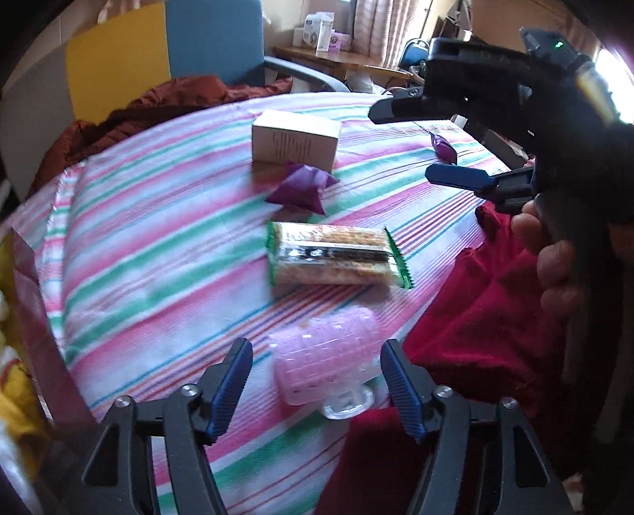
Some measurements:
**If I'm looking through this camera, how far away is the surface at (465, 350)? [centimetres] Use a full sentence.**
From the viewpoint of this photo, the surface at (465, 350) is 12.3 cm away.

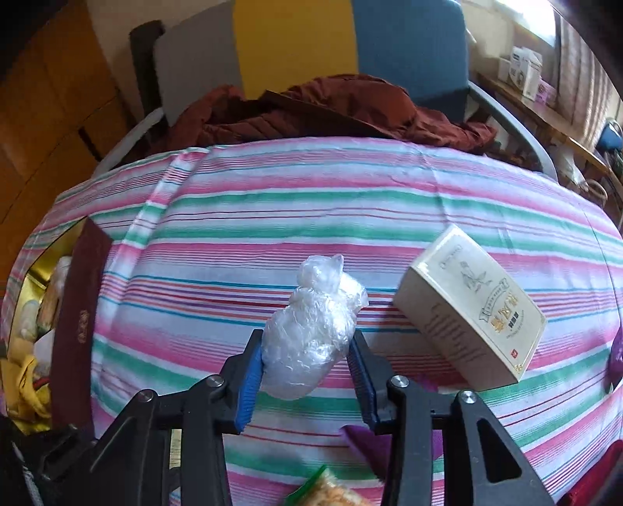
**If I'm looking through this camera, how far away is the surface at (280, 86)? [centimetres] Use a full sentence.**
From the viewpoint of this photo, the surface at (280, 86) is 60.1 cm away.

